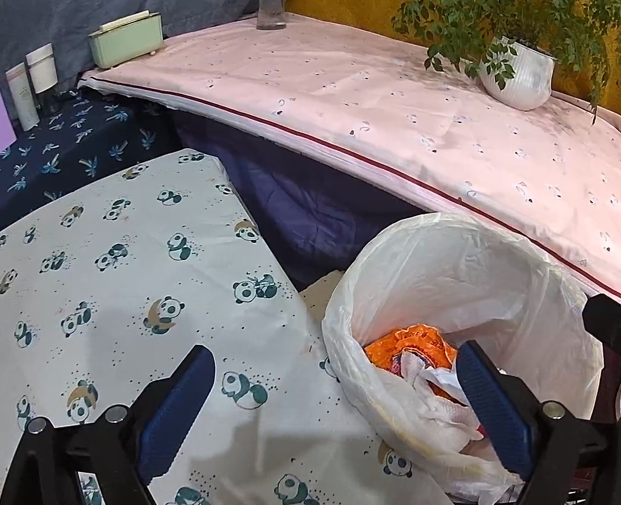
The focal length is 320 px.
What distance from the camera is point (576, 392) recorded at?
0.619ft

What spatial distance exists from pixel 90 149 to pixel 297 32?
644 millimetres

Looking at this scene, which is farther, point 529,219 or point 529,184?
point 529,184

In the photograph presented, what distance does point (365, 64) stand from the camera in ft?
1.853

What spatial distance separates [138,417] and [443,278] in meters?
0.348

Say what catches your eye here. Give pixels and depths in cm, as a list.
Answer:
- panda-print worktop (86,280): 25.0 cm
- mint-green box (125,39): 57.2 cm
- pink-sheeted worktop (437,133): 38.0 cm

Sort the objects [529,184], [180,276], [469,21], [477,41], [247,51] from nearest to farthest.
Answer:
[180,276] → [529,184] → [469,21] → [477,41] → [247,51]

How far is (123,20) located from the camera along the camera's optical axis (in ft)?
1.775

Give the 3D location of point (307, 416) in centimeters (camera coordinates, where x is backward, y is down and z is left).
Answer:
(-18.8, 10.5, 0.3)

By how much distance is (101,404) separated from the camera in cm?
18.0

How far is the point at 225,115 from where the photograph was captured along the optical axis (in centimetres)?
41.0

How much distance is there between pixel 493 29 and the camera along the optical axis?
47.2cm

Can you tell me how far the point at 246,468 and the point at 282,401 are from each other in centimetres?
5.1

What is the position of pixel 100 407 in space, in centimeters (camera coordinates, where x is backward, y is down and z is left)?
(-17.9, 11.1, 15.5)

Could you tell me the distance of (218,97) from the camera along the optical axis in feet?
1.364

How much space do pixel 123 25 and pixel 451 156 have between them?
79.5cm

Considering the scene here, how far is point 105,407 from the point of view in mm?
179

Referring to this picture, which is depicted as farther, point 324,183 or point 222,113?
point 324,183
